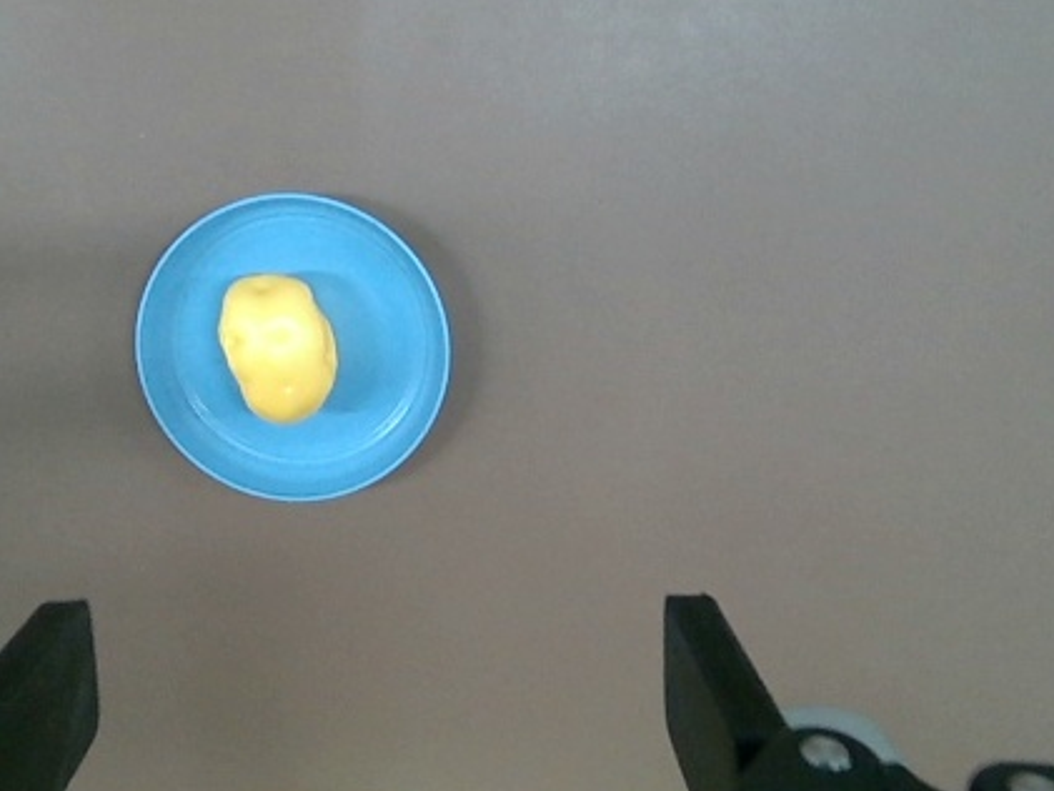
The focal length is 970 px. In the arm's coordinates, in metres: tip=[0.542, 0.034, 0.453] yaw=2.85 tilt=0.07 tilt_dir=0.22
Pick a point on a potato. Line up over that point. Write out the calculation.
Potato: pixel (279, 346)
Where the gripper would land: (465, 248)
Error right in the picture ≈ -0.107 m
Error up in the picture ≈ -0.049 m
Picture right, in the arm's axes = (cos(yaw), sin(yaw)) = (cos(2.85), sin(2.85)) = (-0.958, 0.287)
Picture up, in the arm's axes = (-sin(yaw), cos(yaw)) = (-0.287, -0.958)
Move = error right * picture right + error up * picture up = -0.107 * (-0.958, 0.287) + (-0.049) * (-0.287, -0.958) = (0.117, 0.016) m
New position = tip + move = (0.542, 0.034) + (0.117, 0.016) = (0.659, 0.050) m
Length of the move = sqrt(0.117^2 + 0.016^2) = 0.118 m
Lined up already (within 0.02 m)? 0.118 >= 0.02, so no
